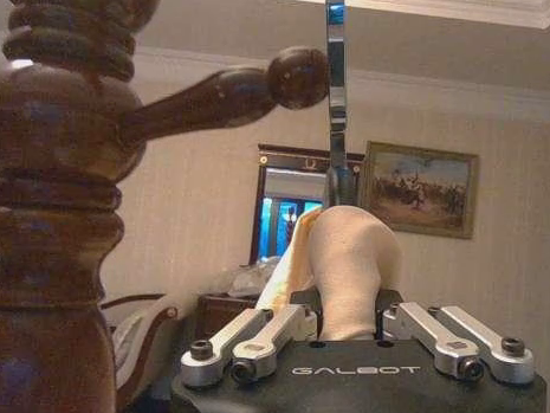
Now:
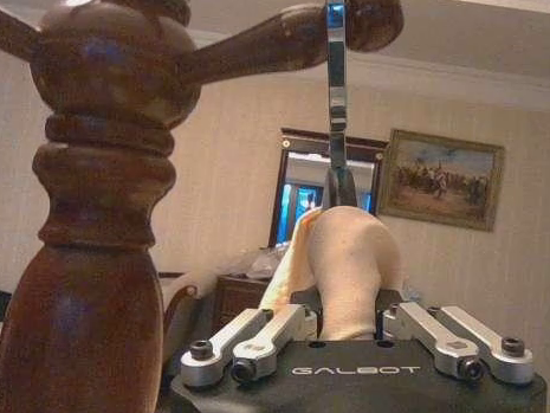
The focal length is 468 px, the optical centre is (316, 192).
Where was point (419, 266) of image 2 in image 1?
[400, 277]
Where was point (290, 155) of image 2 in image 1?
[268, 171]
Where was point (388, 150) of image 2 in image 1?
[365, 163]
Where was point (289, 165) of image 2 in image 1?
[267, 181]
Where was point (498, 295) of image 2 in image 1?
[479, 302]
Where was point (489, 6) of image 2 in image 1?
[456, 20]
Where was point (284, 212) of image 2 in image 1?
[265, 227]
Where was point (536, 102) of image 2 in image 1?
[507, 111]
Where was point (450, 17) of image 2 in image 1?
[419, 31]
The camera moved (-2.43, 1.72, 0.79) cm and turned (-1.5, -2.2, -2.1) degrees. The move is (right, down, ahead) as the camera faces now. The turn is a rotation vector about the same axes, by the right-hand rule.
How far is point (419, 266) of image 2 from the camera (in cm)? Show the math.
Same point in image 1: (400, 277)
Lens distortion: small
Without the rotation = (400, 277) rotated by (1.5, 2.2, 2.1) degrees = (415, 268)
Shift in x = 415 - 419 = -4 px, too small to triangulate
Estimated depth ≈ 332.0 cm
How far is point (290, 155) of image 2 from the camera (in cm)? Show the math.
Same point in image 1: (268, 171)
Lens distortion: small
Without the rotation = (268, 171) rotated by (1.5, 2.2, 2.1) degrees = (287, 157)
Shift in x = 287 - 290 = -3 px, too small to triangulate
Estimated depth ≈ 329.7 cm
